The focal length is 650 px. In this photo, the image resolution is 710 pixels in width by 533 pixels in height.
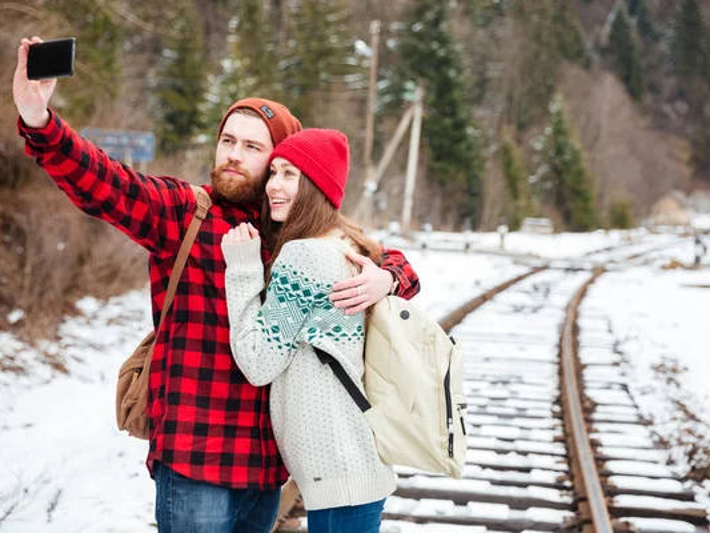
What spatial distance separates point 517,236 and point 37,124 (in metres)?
28.2

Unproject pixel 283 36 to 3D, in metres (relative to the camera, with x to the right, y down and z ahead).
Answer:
(-4.37, -13.94, 39.34)

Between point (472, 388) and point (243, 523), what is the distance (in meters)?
4.77

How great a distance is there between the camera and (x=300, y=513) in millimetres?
3732

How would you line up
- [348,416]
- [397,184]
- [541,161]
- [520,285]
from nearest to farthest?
[348,416] → [520,285] → [397,184] → [541,161]

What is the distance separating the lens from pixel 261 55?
110 feet

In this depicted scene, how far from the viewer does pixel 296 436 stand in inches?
72.7

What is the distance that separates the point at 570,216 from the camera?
4041cm

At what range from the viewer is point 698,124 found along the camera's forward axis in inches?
1734

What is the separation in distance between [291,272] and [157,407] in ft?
1.92

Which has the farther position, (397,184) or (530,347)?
(397,184)

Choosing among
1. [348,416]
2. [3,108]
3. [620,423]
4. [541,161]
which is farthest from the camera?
[541,161]

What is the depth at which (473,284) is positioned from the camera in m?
13.8

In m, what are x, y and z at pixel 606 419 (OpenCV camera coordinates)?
(2.21, 1.34, 5.73)

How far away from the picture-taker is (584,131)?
49.4 metres

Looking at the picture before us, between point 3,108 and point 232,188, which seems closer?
point 232,188

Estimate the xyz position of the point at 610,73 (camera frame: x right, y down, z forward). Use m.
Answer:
(21.49, -16.18, 54.72)

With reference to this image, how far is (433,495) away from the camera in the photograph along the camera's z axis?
13.6 ft

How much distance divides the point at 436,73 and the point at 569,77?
20.7 metres

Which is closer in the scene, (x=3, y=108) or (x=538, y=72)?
(x=3, y=108)

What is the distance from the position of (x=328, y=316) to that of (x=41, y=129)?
914 millimetres

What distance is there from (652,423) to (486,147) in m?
40.1

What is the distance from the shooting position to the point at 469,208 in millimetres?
37424
